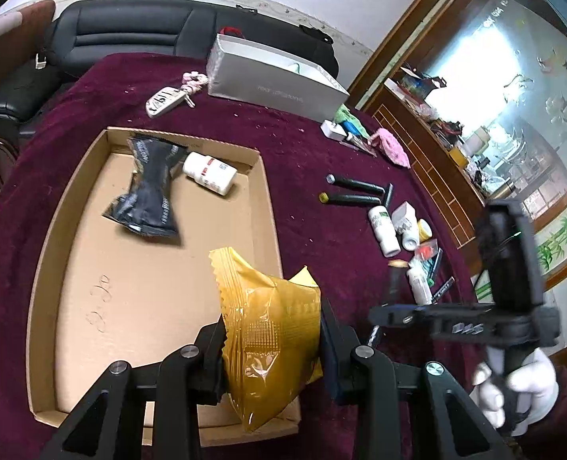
[request] Find a white pill bottle and give the pixel.
[reply] (210, 174)
[request] camera to the point at (316, 302) distance pls
Give it in metres. Round it.
[reply] 0.09
[request] Point to a grey box.
[reply] (274, 84)
